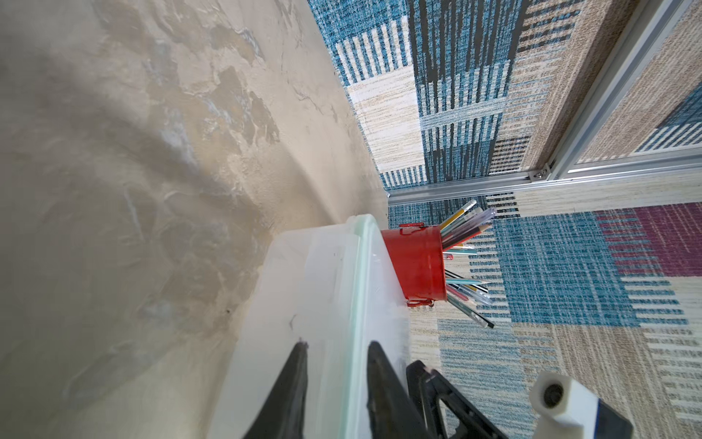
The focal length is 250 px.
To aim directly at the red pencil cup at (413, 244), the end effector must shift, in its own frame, down.
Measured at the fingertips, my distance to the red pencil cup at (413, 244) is 23.0cm.
